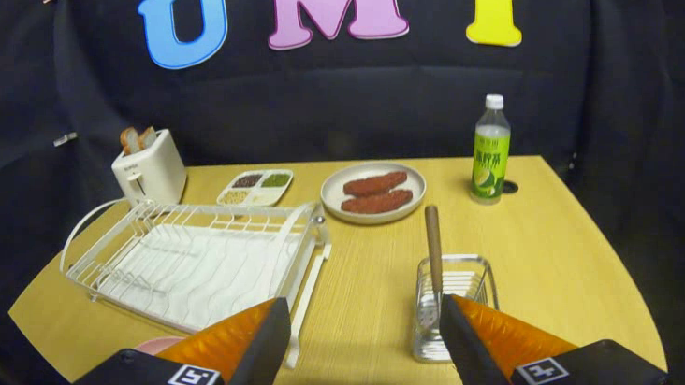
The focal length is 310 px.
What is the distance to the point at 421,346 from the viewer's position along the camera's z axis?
0.27 m

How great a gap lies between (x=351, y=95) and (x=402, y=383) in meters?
0.68

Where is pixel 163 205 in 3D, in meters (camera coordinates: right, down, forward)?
(-0.403, 0.036, 0.604)

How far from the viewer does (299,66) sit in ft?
2.23

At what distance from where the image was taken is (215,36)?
63.9cm

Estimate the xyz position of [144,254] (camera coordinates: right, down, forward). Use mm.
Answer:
(-379, 139, 485)

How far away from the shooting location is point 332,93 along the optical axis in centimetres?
71.0

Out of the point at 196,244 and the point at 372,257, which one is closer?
the point at 372,257

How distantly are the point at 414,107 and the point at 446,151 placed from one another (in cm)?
16.3

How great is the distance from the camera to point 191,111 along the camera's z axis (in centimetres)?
77.2

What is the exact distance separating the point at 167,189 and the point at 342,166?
40.6cm

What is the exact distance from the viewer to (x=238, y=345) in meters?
0.10

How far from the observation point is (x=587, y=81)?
0.61m

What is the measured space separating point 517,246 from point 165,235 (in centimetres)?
62.5

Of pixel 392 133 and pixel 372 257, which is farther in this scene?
pixel 392 133

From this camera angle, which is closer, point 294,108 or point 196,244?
point 196,244

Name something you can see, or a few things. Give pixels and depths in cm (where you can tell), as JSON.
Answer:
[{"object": "spoon", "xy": [434, 247], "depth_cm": 28.1}, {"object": "green bottle", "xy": [490, 149], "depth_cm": 44.0}, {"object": "white toaster", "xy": [148, 169], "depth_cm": 55.6}, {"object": "small wire basket", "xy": [465, 283]}, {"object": "small divided tray", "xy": [256, 187], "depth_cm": 63.6}, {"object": "white wire dish rack", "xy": [195, 262]}]

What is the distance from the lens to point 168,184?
61.0cm
